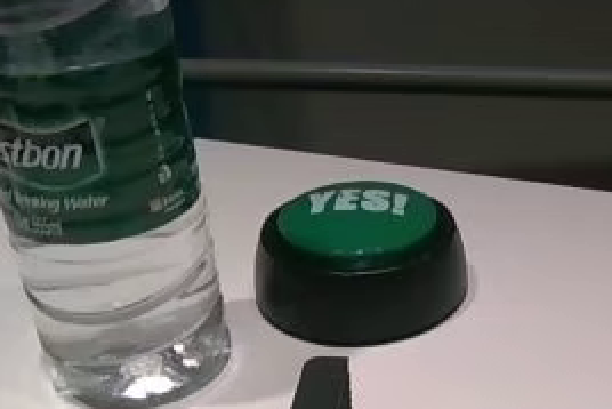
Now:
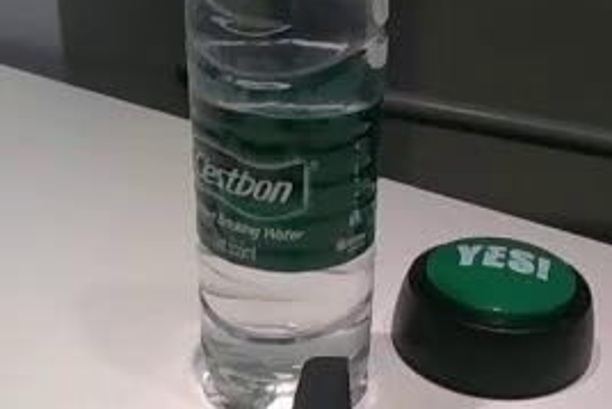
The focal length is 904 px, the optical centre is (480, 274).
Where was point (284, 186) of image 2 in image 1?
[73, 149]
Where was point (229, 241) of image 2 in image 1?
[31, 219]
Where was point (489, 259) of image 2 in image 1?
[341, 203]
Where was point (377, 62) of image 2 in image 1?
[159, 5]
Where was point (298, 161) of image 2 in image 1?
[81, 119]
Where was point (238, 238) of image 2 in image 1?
[40, 215]
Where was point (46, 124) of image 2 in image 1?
out of view
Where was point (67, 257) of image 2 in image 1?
out of view
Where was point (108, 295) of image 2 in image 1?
out of view
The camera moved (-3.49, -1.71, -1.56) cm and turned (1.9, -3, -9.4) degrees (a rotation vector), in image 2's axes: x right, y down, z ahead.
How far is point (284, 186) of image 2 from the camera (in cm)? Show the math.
In image 1: (73, 149)
Lens distortion: small
Corrected for the turn = (73, 149) rotated by (-1.9, 3, 9.4) degrees = (153, 122)
Parallax in x = 153 - 284 = -131 px
Pixels from centre = 153 - 480 = -327 px
Depth = (focal length * move right - pixels from centre * move ahead) / parallax = (904 * (-3.49) - (-327) * (-1.56)) / (-131) = (-3154.96 - 510.12) / (-131) = -3665.08 / (-131) = 28.0 cm
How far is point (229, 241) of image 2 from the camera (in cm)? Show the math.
In image 1: (31, 219)
Lens distortion: small
Corrected for the turn = (31, 219) rotated by (-1.9, 3, 9.4) degrees = (102, 183)
Parallax in x = 102 - 229 = -127 px
Pixels from centre = 102 - 480 = -378 px
Depth = (focal length * move right - pixels from centre * move ahead) / parallax = (904 * (-3.49) - (-378) * (-1.56)) / (-127) = (-3154.96 - 589.68) / (-127) = -3744.64 / (-127) = 29.5 cm
